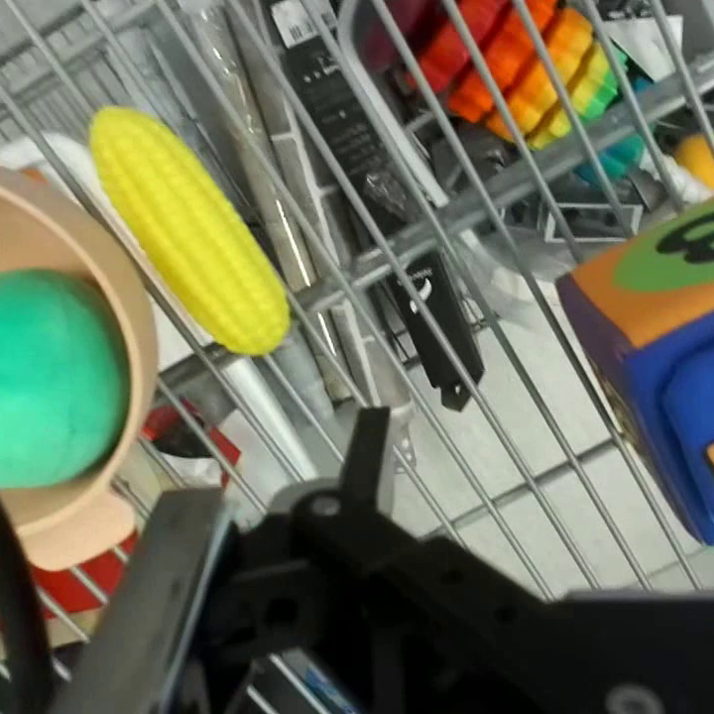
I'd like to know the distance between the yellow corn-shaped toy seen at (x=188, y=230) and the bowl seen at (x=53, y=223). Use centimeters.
4.0

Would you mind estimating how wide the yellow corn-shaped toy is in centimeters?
3.1

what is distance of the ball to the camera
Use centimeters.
20.6

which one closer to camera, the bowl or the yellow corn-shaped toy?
bowl

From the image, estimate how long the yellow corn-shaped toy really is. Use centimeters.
9.1

